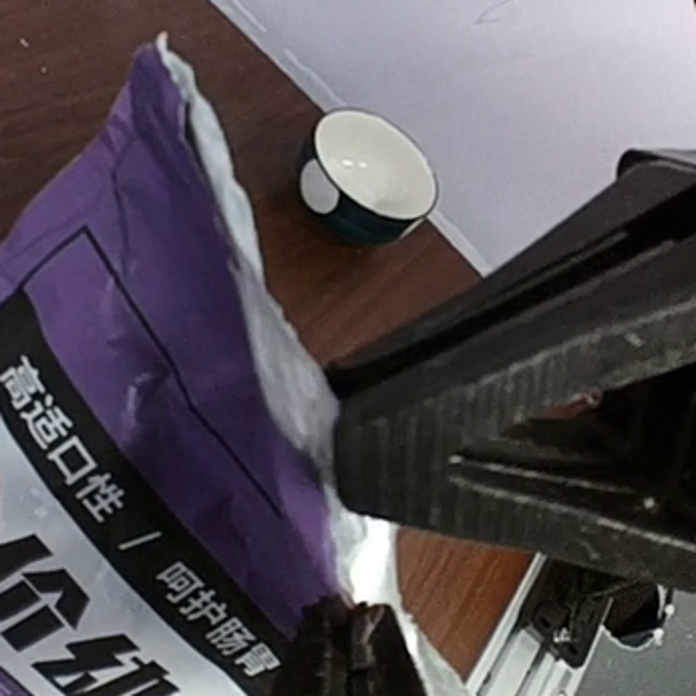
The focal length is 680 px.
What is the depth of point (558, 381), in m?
0.08
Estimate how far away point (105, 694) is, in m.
0.11
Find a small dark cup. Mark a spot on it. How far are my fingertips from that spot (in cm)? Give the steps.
Where the fingertips would meet: pixel (348, 634), depth ≈ 9.3 cm
Small dark cup: pixel (367, 182), depth ≈ 50.9 cm
Forward = object depth − fingertip depth = 50.9 − 9.3 = 41.6 cm
Right of the fingertips ≈ 1.9 cm
Down from the fingertips ≈ -13.0 cm
Distance = √(forward² + right² + down²) = √(41.6² + 1.9² + (-13.0)²) = 43.6 cm
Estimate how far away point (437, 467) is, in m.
0.08
